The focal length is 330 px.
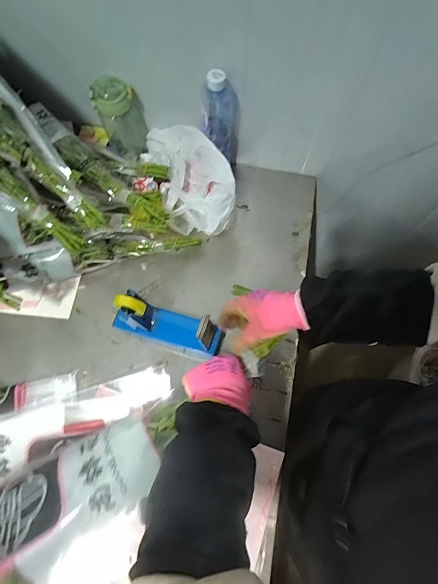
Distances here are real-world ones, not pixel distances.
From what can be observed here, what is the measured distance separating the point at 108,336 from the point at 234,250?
12.69 inches

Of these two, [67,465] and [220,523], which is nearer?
[220,523]

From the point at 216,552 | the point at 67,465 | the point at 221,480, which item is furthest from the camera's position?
the point at 67,465

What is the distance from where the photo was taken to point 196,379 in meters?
0.43

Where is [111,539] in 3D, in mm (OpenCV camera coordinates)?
(-171, 395, 524)

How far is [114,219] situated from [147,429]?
0.36 m

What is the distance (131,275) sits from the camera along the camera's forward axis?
695 mm

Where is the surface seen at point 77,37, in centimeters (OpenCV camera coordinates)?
(-27.0, -48.7, 62.8)

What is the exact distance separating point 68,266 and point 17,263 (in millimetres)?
88

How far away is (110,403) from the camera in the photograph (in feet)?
1.93

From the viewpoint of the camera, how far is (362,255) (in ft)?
3.64

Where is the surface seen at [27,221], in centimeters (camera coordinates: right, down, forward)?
(-34.3, -12.6, 58.6)

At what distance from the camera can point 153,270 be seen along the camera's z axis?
2.268 feet

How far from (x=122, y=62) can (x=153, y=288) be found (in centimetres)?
46.1

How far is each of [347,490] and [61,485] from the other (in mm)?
343

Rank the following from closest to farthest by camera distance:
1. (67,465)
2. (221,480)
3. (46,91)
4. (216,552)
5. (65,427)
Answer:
(216,552)
(221,480)
(67,465)
(65,427)
(46,91)

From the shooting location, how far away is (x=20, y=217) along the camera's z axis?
0.58m

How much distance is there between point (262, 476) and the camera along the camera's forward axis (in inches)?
21.84

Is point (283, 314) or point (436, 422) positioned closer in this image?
point (436, 422)

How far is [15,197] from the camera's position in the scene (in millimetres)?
547

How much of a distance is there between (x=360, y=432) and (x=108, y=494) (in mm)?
319

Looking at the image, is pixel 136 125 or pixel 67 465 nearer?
pixel 67 465

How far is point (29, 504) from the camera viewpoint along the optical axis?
406mm
